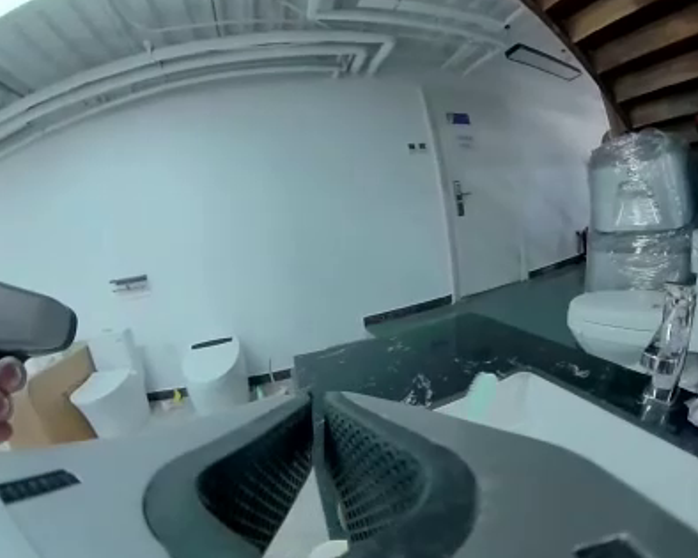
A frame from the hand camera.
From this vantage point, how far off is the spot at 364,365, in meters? Estimated at 0.542 meters.
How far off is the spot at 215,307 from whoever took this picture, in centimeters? I'd estimate 203.2 centimeters.
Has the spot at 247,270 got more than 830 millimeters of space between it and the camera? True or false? true
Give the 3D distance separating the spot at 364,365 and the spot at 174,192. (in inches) Close to 83.3 inches.
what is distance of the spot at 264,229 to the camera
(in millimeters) It's roughly 2073 millimeters from the lens.
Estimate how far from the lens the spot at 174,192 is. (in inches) Maybe 71.7 inches.
